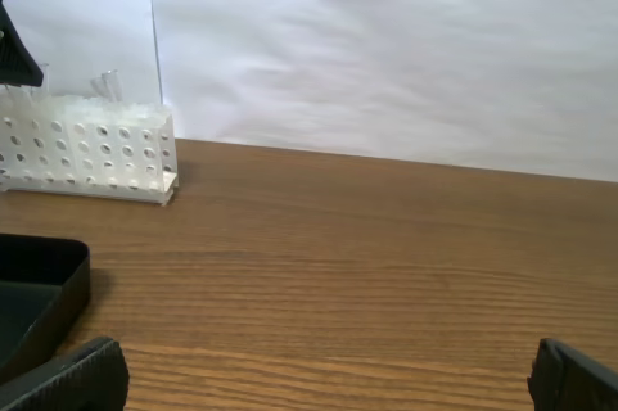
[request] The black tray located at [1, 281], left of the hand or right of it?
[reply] To reach the black tray, the hand has to go left.
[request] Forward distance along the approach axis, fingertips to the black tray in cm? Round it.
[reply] Moving straight along its axis, the tool tip reaches the level of the black tray after 20 cm.
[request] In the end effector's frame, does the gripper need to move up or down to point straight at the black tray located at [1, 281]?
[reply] To aim directly at the black tray located at [1, 281], the end effector must shift, in its own frame, down.
